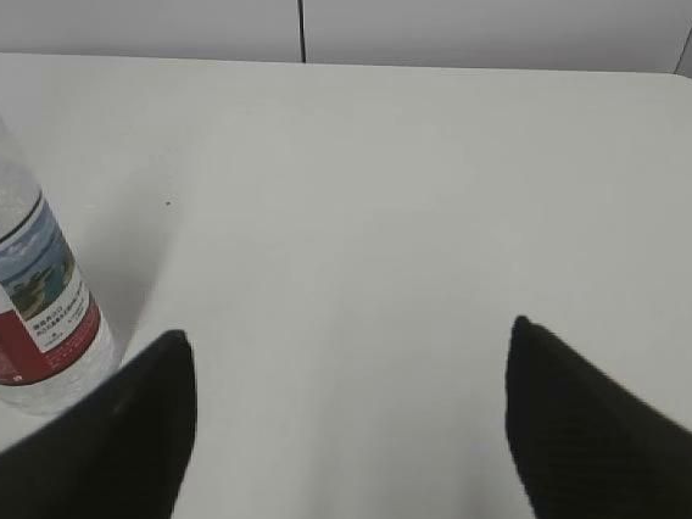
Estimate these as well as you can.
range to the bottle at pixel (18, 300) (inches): 10.5
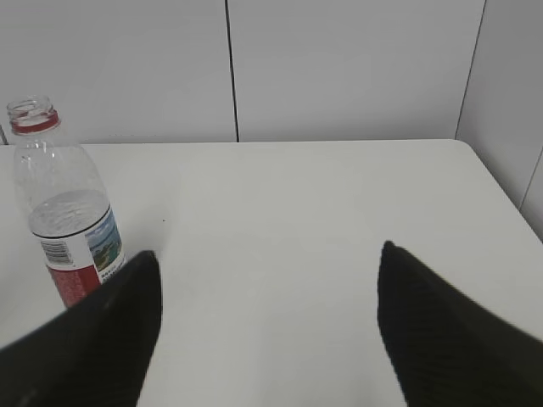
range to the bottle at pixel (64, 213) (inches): 12.9
